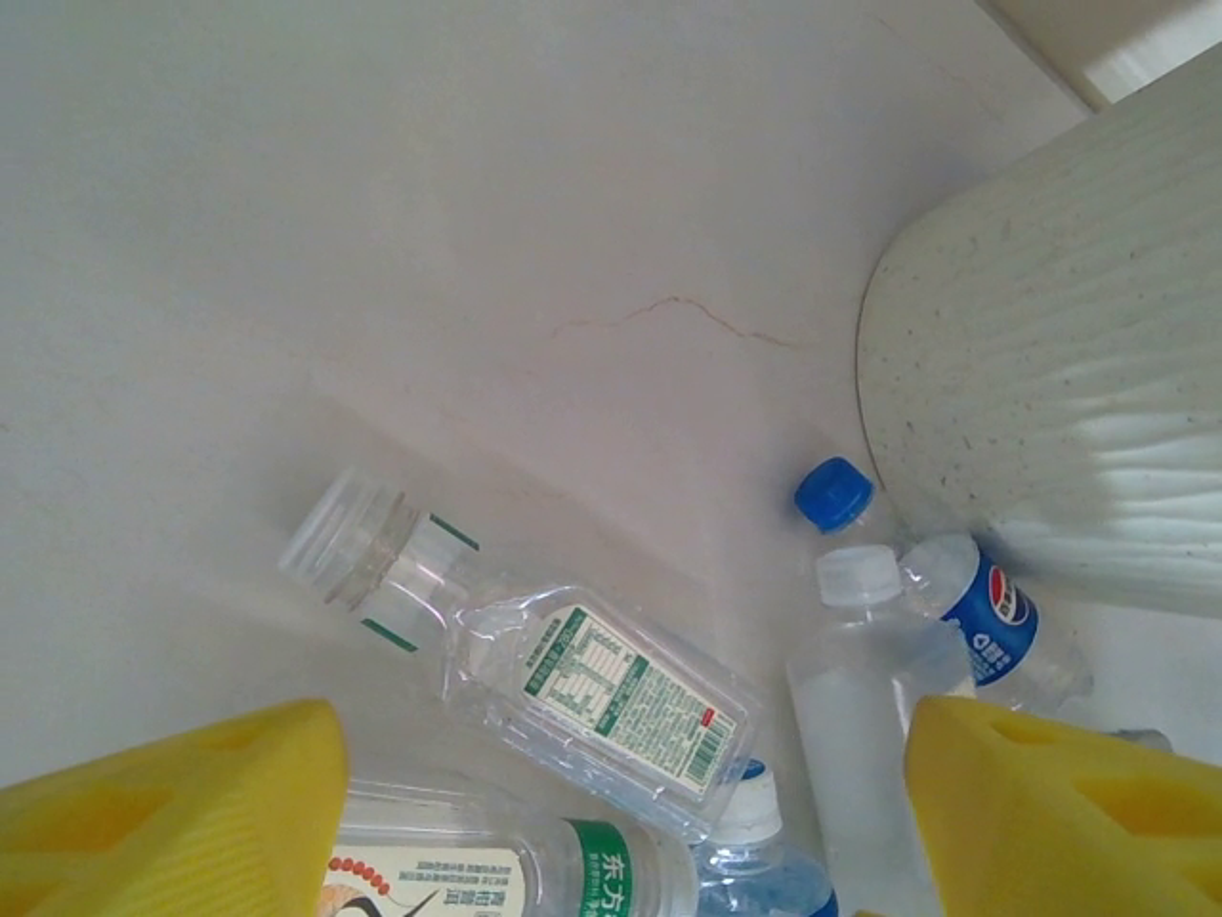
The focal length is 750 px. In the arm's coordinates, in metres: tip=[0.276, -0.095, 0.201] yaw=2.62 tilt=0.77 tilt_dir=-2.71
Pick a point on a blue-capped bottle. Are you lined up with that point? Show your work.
Blue-capped bottle: pixel (955, 602)
Spot straight below the gripper: (359, 637)
Offset right in the picture ≈ 0.226 m
Offset up in the picture ≈ 0.006 m
Picture right, in the arm's axes = (cos(yaw), sin(yaw)) = (cos(2.62), sin(2.62)) = (-0.867, 0.498)
Picture up, in the arm's axes = (-sin(yaw), cos(yaw)) = (-0.498, -0.867)
Move = offset right × picture right + offset up × picture up = 0.226 × (-0.867, 0.498) + 0.006 × (-0.498, -0.867) = (-0.199, 0.107) m
New position = tip + move = (0.276, -0.095) + (-0.199, 0.107) = (0.077, 0.012) m
Length of the move = √((-0.199)² + 0.107²) = 0.226 m
Lined up (within 0.02 m)? 0.226 ≥ 0.02, so no
